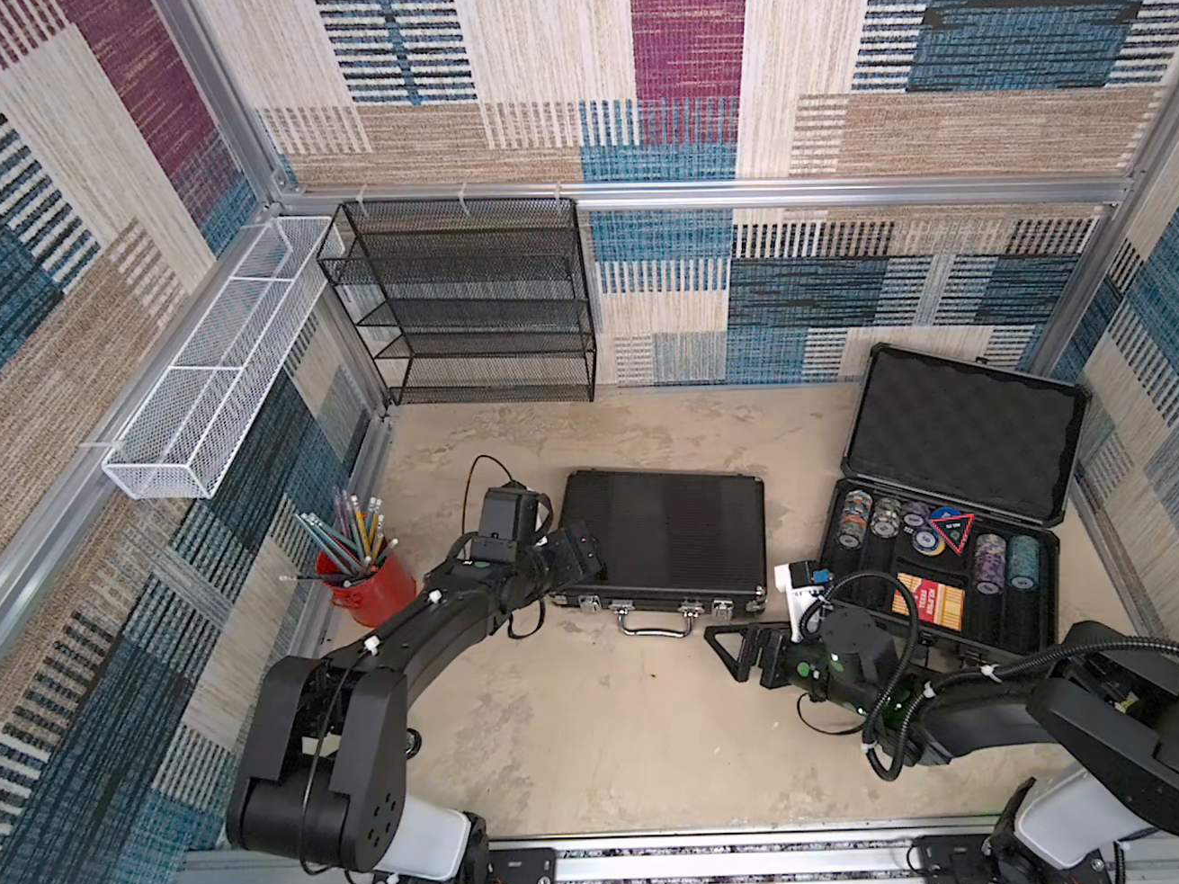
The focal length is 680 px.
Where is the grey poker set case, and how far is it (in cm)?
(951, 495), 101.2 cm
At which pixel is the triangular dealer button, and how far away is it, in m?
(954, 530), 1.000 m
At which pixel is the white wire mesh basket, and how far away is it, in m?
(185, 437), 0.717 m
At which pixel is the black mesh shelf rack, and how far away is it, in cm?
(454, 300), 111.6 cm
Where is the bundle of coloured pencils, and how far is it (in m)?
(353, 541), 0.899 m
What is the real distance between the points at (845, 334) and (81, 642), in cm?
108.4
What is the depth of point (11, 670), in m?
0.578
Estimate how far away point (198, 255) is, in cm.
81.2
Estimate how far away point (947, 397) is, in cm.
103.8
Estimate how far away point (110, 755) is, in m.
0.681
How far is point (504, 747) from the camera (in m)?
0.845
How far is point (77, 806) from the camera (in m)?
0.641
